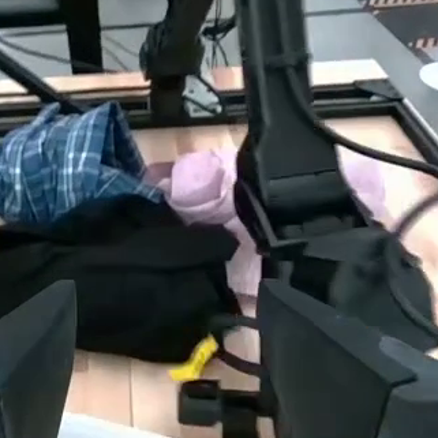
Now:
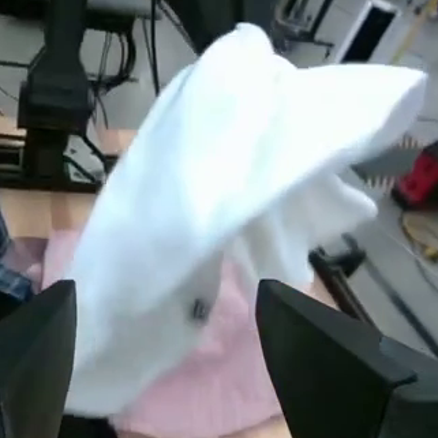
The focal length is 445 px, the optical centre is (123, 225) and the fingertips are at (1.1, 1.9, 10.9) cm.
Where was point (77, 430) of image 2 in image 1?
[201, 282]
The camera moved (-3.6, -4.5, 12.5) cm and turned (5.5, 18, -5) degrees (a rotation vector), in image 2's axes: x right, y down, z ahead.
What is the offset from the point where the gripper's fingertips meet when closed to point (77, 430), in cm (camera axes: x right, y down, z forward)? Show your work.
Same point in image 1: (201, 282)
Lens distortion: small
Corrected for the turn = (201, 282) rotated by (-5.5, -18, 5) degrees = (53, 327)
Parallax in y = 327 - 430 = -103 px
Pixels from centre = 327 - 225 = 102 px
Depth = (focal length * move down - pixels from centre * move ahead) / parallax = (445 * (-4.5) - 102 * 12.5) / (-103) = (-2002.5 - 1275) / (-103) = -3277.5 / (-103) = 31.8 cm
Right of the camera = (x - centre x) * depth / focal length = (77 - 123) * 31.8 / 445 = -3.3 cm
Down from the camera = (y - centre y) * depth / focal length = (430 - 225) * 31.8 / 445 = 14.6 cm
Offset = (right, down, depth) - fingertips = (-3.3, 14.6, 31.8) - (1.1, 1.9, 10.9) = (-4.4, 12.7, 20.9) cm
If I closed now, would that point be between the fingertips? no
